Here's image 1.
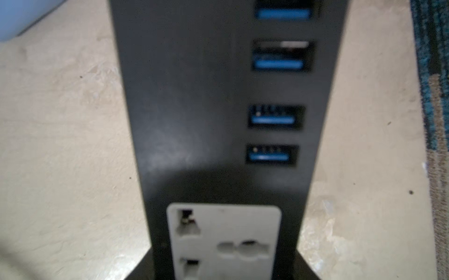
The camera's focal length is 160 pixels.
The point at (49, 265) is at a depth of 102 mm.
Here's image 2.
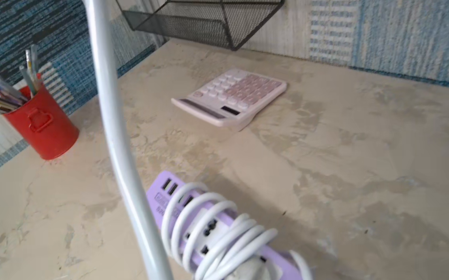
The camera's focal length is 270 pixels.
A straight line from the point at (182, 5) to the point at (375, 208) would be 535 mm long.
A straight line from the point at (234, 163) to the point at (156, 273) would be 292 mm long.
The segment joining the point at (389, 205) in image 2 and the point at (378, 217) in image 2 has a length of 15 mm.
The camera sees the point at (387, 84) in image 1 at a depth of 110 mm.
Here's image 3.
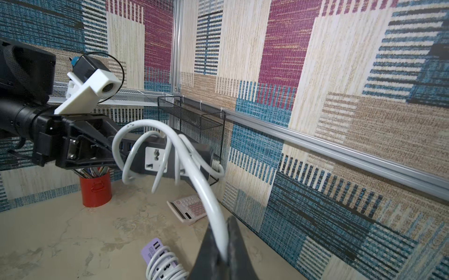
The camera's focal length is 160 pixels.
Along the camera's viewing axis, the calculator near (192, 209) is 623 mm out.
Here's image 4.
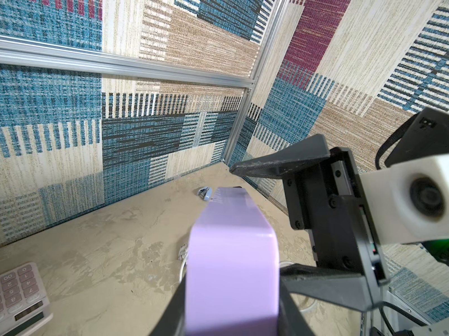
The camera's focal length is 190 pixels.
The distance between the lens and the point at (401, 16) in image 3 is 303 mm.
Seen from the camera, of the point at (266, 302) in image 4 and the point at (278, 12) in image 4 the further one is the point at (278, 12) in image 4.
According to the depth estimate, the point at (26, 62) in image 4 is 272 mm from the camera.
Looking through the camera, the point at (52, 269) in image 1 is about 103 mm away.
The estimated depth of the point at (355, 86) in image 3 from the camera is 363 mm.
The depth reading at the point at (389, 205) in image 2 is 288 mm.
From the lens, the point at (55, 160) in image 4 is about 407 mm away.
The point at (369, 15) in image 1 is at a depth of 107 mm.
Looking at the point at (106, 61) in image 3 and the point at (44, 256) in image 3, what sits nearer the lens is the point at (44, 256) in image 3.
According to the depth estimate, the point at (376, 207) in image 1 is 113 mm from the camera.
